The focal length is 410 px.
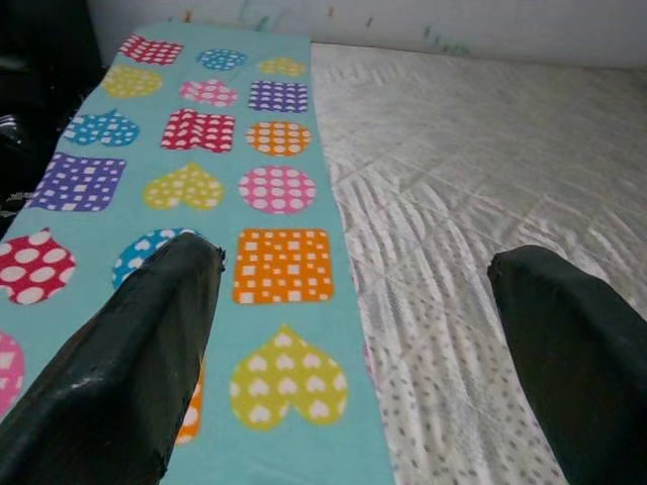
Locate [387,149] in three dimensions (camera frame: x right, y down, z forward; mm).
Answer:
(126, -183, 829)

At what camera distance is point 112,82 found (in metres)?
0.856

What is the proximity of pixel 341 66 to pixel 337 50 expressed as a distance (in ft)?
0.363

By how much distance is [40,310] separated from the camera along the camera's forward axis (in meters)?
0.483

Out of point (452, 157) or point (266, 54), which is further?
point (266, 54)

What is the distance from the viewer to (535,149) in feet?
2.960

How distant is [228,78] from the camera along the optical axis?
94.5 cm

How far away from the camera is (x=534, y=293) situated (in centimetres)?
8.5

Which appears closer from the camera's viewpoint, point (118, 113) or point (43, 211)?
point (43, 211)

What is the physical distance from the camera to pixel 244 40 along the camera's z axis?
1.102 m

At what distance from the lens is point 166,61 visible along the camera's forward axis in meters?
0.959

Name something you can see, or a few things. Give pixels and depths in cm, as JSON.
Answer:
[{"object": "bare mattress", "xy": [475, 161], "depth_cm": 83.2}, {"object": "cloth", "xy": [243, 151], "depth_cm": 75.7}]

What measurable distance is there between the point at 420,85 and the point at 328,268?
70.6 cm

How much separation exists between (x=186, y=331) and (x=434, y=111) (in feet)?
3.251

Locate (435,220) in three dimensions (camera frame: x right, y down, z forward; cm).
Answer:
(18.3, -3.2, 68.4)

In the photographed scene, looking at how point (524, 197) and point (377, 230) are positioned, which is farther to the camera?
point (524, 197)

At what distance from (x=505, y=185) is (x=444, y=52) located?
0.698 m

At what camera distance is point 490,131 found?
3.068 ft
